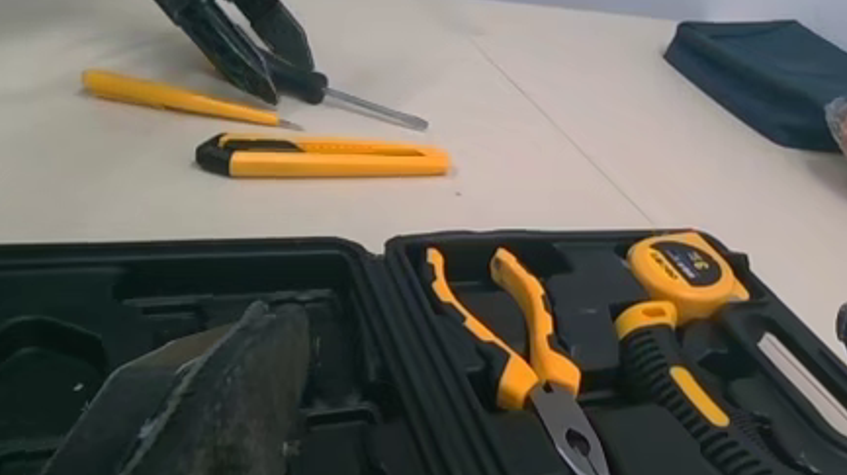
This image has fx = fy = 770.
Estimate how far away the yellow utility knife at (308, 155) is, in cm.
43.7
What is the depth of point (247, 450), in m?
0.075
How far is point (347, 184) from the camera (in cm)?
43.0
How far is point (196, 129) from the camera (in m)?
0.436
